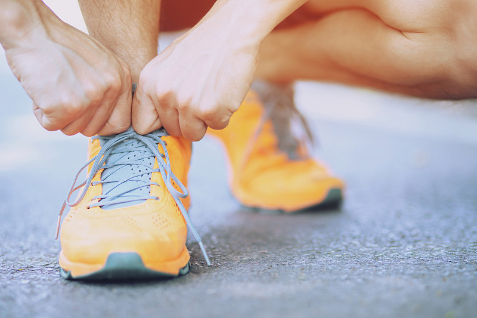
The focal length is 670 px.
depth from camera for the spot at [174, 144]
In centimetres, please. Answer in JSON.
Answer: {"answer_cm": 65.1}
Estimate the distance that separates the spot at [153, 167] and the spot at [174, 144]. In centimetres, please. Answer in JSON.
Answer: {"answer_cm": 3.9}
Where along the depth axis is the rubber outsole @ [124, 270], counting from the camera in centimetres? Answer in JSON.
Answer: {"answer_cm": 53.4}
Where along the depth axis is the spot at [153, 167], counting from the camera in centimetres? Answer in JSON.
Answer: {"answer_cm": 62.4}
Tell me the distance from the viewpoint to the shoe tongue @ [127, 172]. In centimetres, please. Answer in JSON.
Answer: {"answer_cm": 61.9}
